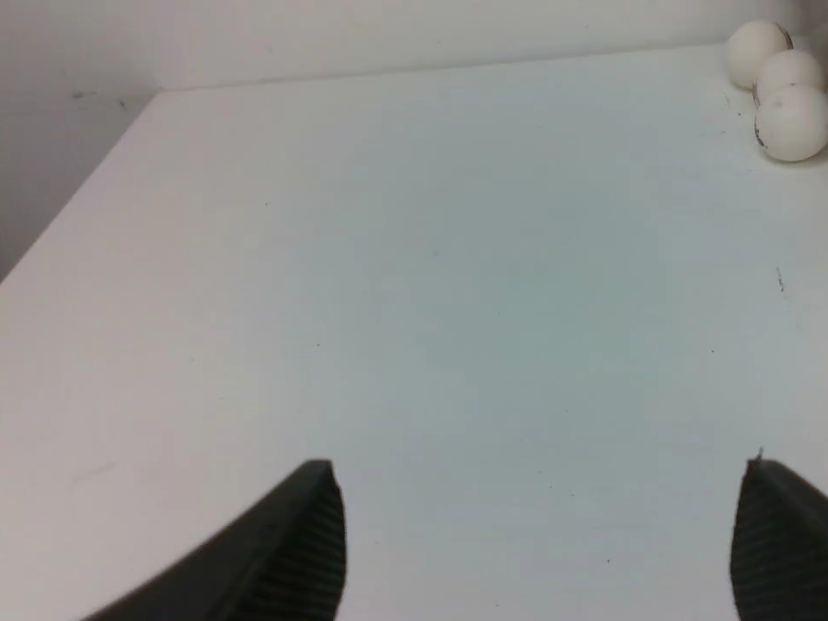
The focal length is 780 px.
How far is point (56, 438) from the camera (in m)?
0.319
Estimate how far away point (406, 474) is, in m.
0.285
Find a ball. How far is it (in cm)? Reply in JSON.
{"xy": [793, 119], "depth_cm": 39.5}
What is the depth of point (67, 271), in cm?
40.9
